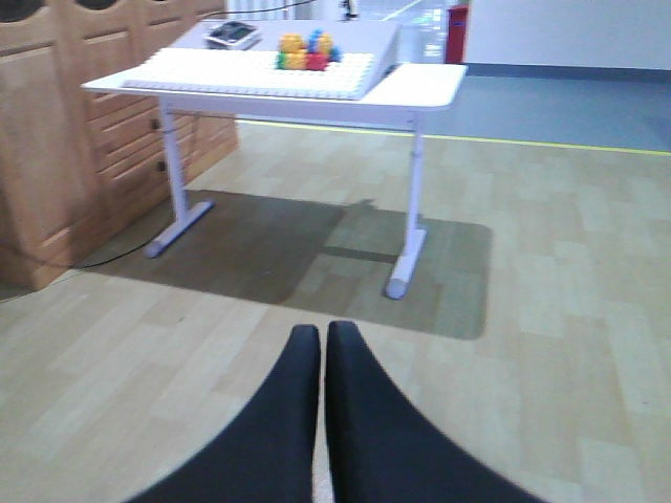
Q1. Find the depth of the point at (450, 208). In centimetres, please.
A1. Roughly 227.7 cm from the viewpoint.

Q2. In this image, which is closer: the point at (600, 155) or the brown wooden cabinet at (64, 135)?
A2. Should be the brown wooden cabinet at (64, 135).

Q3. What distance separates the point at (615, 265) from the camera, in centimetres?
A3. 183.7 cm, roughly.

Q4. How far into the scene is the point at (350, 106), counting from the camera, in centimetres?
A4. That's 139.9 cm.

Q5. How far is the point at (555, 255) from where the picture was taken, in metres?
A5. 1.907 m or so.

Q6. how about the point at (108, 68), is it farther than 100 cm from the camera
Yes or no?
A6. Yes

